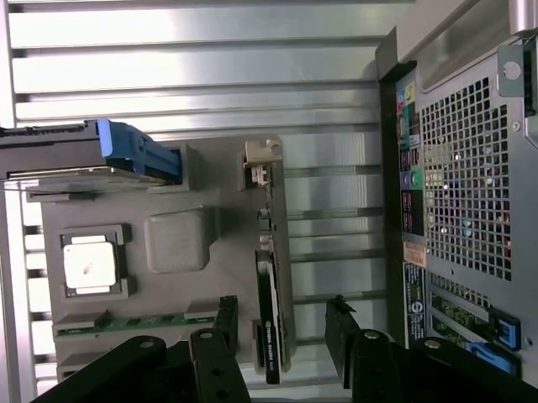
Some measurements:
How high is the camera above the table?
30.7 centimeters
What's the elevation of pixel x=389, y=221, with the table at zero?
1.7 centimeters
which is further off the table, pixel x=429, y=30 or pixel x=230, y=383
Pixel x=230, y=383
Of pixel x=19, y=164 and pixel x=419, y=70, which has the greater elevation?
Pixel x=19, y=164
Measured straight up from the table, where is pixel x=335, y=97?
0.0 centimeters
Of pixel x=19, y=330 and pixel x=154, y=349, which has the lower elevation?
Pixel x=19, y=330
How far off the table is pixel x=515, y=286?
14.6 centimeters
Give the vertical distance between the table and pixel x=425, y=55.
6.6 centimeters
